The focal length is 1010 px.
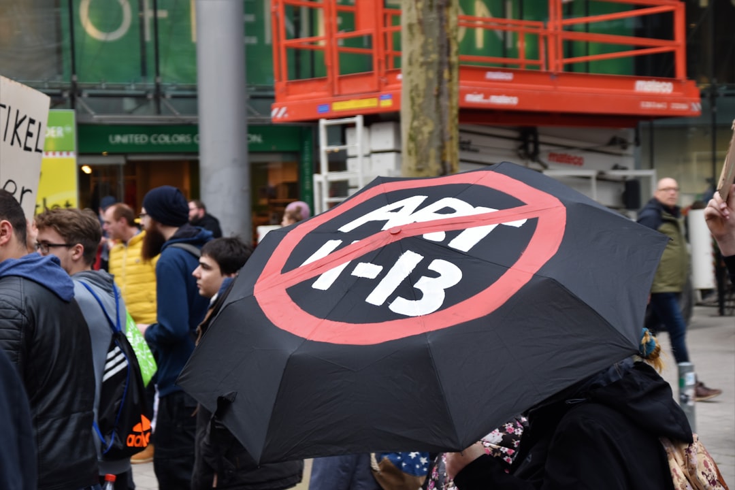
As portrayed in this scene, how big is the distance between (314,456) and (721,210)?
4.55ft

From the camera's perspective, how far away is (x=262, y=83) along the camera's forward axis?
60.0ft

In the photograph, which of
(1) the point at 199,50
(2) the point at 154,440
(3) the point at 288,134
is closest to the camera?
(2) the point at 154,440

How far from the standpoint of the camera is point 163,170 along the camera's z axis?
17.8 m

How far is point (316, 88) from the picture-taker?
36.7ft

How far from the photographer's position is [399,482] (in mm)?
4211

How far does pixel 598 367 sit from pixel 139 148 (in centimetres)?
1606

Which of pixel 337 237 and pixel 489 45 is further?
pixel 489 45

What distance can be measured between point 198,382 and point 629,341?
41.9 inches

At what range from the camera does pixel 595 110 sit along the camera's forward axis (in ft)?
36.3

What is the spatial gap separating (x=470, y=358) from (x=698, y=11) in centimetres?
1878

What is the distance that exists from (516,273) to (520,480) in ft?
1.63

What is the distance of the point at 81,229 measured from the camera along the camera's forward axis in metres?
4.38

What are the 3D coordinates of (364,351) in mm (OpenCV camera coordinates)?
(-7, 229, 2170)

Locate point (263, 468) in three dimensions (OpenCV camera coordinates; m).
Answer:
(-0.46, 0.99, 4.46)

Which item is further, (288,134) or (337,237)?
(288,134)

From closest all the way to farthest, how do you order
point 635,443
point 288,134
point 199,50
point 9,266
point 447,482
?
1. point 635,443
2. point 447,482
3. point 9,266
4. point 199,50
5. point 288,134

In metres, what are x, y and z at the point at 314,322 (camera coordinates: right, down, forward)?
(-0.12, 0.18, 2.30)

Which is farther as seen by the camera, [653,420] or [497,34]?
[497,34]

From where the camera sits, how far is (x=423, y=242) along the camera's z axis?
7.84ft

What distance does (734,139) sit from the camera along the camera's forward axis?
2523mm

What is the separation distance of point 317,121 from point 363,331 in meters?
9.24

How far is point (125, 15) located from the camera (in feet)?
57.7
